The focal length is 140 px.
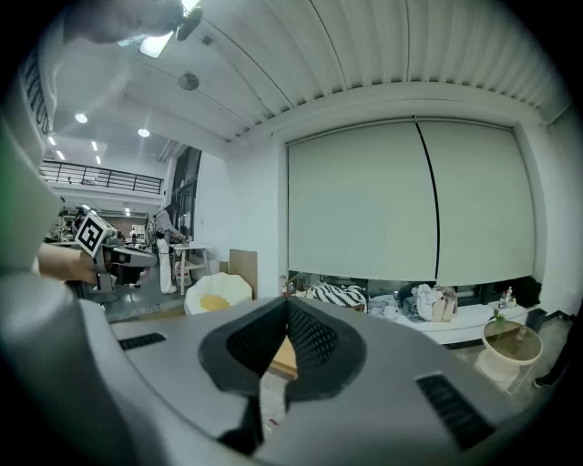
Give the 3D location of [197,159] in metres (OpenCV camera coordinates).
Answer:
(-2.922, -2.282, 3.643)

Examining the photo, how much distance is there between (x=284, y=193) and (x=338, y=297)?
140.6 cm

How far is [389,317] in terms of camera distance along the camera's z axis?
104.7cm

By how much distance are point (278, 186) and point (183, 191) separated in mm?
4359

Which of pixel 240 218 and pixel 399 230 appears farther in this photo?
pixel 240 218

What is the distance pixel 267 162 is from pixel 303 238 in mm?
1181

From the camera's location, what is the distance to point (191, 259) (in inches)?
86.10

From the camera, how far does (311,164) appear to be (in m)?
1.712

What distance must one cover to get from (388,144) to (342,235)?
1197mm

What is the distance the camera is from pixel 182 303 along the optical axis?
1503mm

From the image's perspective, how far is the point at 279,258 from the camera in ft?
5.606

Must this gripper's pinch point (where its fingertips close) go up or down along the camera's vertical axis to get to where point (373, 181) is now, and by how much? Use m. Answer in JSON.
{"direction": "up", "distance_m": 0.599}

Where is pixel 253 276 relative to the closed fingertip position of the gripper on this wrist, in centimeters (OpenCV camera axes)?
(-49.4, 58.5, 177.0)

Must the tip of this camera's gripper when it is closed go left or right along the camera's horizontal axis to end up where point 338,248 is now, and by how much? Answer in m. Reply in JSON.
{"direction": "right", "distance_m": 0.572}

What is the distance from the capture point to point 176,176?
4712 millimetres

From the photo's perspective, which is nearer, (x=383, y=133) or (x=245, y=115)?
(x=383, y=133)

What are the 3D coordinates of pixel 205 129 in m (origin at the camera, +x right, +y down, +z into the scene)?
(-1.365, -1.662, 1.751)

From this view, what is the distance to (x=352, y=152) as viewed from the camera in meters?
1.435

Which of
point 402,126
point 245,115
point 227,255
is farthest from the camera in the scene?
point 227,255

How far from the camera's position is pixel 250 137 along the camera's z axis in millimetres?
1888

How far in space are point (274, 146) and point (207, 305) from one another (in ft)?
7.570

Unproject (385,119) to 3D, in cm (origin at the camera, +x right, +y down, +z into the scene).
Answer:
(116.4, -134.6, 118.7)

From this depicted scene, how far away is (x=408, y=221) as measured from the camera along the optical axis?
1.154m

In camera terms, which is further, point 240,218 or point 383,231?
point 240,218

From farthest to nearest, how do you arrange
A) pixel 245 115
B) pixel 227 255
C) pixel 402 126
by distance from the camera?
pixel 227 255
pixel 245 115
pixel 402 126

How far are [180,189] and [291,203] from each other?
4835 millimetres

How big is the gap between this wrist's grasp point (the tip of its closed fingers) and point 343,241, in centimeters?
152.7
